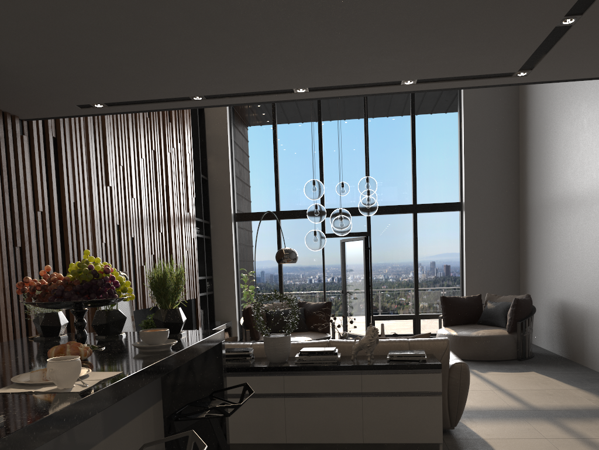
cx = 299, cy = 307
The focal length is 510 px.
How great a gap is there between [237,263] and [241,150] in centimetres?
217

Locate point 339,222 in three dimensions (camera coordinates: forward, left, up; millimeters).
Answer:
(5609, -439, 936)

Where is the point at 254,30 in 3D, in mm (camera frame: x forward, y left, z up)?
(2634, 233, 1429)

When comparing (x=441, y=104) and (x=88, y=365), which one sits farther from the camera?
(x=441, y=104)

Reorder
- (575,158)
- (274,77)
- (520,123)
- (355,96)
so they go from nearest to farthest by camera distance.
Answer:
1. (274,77)
2. (355,96)
3. (575,158)
4. (520,123)

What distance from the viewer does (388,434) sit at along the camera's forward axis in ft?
12.4

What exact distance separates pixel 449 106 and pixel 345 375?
24.3ft

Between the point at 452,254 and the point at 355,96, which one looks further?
the point at 452,254

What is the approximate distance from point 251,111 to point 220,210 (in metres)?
1.99

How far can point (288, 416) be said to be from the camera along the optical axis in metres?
3.83

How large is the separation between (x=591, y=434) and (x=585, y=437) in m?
0.10

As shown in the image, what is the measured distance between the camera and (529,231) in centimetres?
866

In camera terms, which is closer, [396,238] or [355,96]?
[355,96]

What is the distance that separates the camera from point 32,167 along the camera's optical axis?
409 cm

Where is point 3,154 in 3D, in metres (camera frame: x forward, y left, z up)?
(3.73, 2.16, 1.12)

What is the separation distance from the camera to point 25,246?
155 inches

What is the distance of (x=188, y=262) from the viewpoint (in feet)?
25.9

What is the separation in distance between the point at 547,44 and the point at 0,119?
368 centimetres

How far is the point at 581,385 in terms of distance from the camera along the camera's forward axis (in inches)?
225

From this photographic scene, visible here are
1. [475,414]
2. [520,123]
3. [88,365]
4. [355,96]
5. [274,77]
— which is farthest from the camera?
[520,123]

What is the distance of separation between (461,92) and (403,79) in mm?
6664

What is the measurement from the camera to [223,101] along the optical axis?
12.2ft

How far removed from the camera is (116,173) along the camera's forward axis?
554 cm
